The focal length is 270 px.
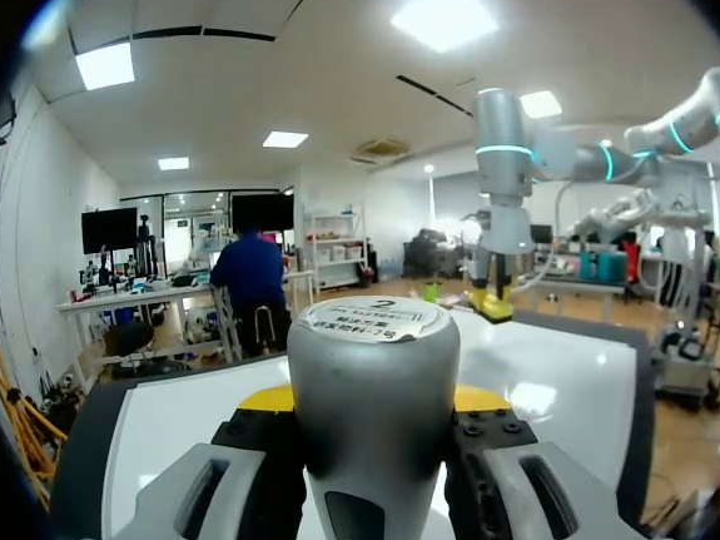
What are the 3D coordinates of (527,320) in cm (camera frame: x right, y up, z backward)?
(46.8, -14.1, -62.9)

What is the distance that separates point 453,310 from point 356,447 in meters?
0.78

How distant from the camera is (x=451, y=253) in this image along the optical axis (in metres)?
5.39

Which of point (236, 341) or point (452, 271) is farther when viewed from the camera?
point (452, 271)

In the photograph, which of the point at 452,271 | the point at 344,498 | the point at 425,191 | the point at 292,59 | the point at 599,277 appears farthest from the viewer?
the point at 425,191

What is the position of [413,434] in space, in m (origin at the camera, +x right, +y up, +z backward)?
(0.015, -0.050, -0.068)

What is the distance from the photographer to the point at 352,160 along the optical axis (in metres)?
5.03

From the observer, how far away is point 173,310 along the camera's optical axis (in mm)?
3883

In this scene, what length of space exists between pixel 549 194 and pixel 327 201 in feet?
14.45

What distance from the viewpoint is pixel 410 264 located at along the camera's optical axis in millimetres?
5893

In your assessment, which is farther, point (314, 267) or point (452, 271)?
point (452, 271)

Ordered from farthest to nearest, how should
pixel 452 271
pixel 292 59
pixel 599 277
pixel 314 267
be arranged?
1. pixel 452 271
2. pixel 314 267
3. pixel 292 59
4. pixel 599 277

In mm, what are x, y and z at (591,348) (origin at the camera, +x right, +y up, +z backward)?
(489, -170, -385)

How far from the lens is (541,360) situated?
0.40m

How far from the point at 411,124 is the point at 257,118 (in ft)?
6.95

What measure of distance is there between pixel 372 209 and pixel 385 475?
569.8 cm

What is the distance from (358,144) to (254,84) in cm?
233.9

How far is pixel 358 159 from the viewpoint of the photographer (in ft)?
16.29

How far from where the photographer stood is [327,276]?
5153mm

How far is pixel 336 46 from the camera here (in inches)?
64.93

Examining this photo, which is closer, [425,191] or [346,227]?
[346,227]

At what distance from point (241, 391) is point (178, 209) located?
6.03 metres

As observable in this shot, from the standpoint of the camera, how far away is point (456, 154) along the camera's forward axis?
4.35 metres
